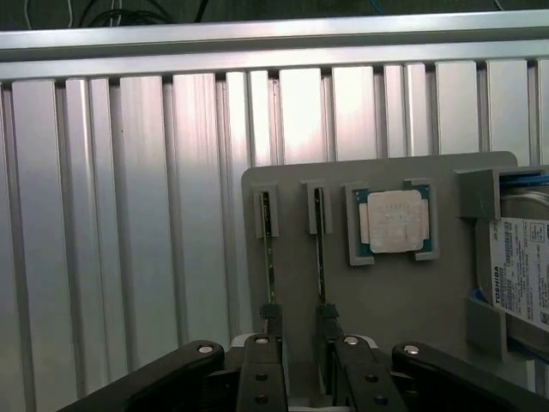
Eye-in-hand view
**Can you tell me which is farther away, the hard drive at (517, 262) or pixel (175, 242)? Answer in JSON.**
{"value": "pixel (175, 242)"}

**Please report the distance between the lens and pixel (117, 196). Give it in meters. Roughly is fine. Answer in JSON.**
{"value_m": 0.26}

**Distance, the hard drive at (517, 262) to the ram at (320, 245) (meters)? Roughly is fine. Answer in JSON.**
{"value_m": 0.12}

**Give me the depth of the ram at (320, 245). Give it in meters. Roughly is fine. Answer in JSON.**
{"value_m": 0.23}

